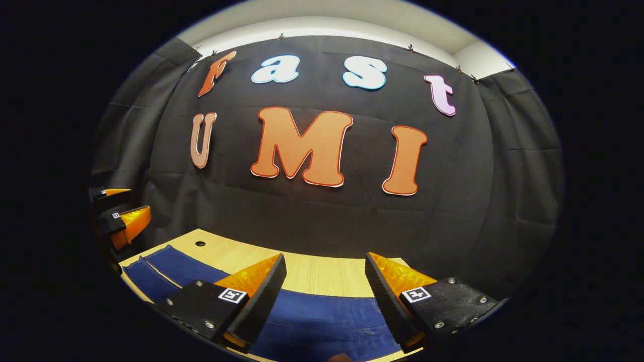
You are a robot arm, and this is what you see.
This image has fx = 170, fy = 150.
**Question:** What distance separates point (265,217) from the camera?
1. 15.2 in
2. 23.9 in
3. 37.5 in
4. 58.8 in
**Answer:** 2.

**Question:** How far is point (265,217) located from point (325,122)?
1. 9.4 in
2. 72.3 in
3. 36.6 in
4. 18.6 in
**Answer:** 4.

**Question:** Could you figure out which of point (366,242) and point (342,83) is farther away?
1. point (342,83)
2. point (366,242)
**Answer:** 2.

